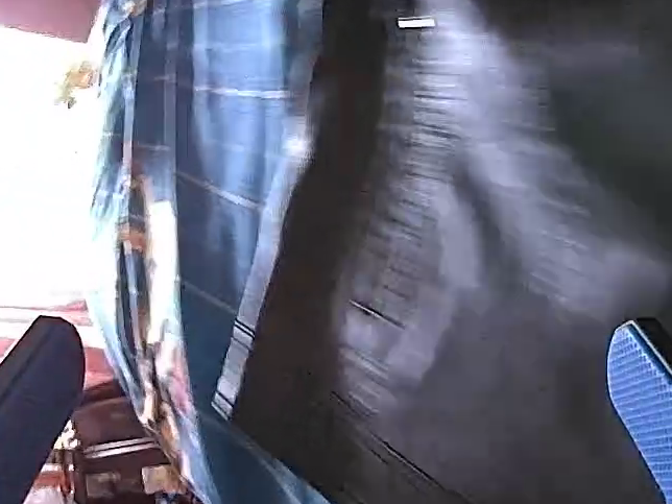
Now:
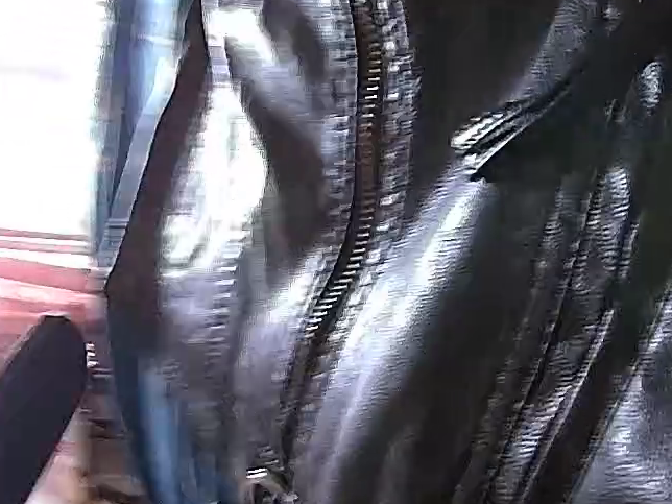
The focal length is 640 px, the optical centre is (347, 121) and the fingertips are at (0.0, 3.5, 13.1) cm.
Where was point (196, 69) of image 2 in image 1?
[361, 125]
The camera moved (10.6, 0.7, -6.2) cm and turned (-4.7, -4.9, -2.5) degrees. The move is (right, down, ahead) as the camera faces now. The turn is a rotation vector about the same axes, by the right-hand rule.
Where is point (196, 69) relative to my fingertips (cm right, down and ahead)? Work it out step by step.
Same point in image 1: (361, 125)
Lens distortion: small
Corrected for the turn = (361, 125) rotated by (4.7, 4.9, 2.5) degrees = (417, 74)
Parallax in x = 417 - 196 = 221 px
Pixels from centre = 417 - 347 = 70 px
Depth = (focal length × move right - pixels from centre × move ahead) / parallax = (640 × 10.6 - 70 × (-6.2)) / 221 = (6784 - (-434)) / 221 = 7218 / 221 = 32.7 cm
Right of the camera = (x - centre x) × depth / focal length = (196 - 347) × 32.7 / 640 = -7.7 cm
Down from the camera = (y - centre y) × depth / focal length = (69 - 121) × 32.7 / 640 = -2.7 cm
Offset = (right, down, depth) - fingertips = (-7.7, -2.7, 32.7) - (0.0, 3.5, 13.1) = (-7.7, -6.2, 19.6) cm
If I closed now, would that point be between the fingertips? no
